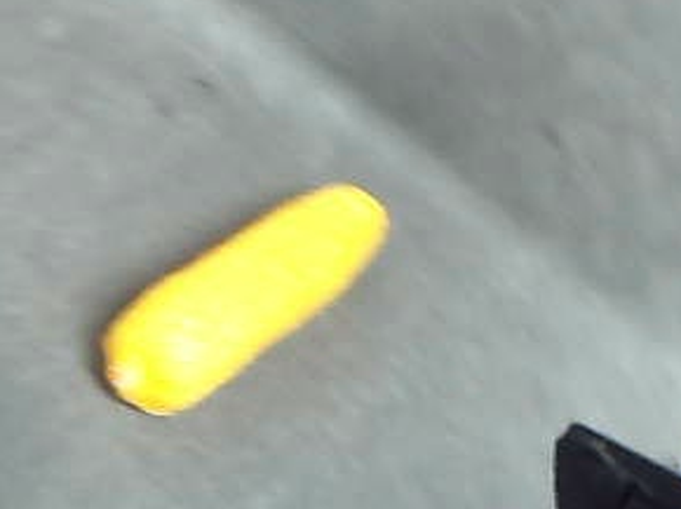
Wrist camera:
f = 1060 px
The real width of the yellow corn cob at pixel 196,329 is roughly 1.6 in.
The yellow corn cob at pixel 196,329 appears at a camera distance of 14.1 in.
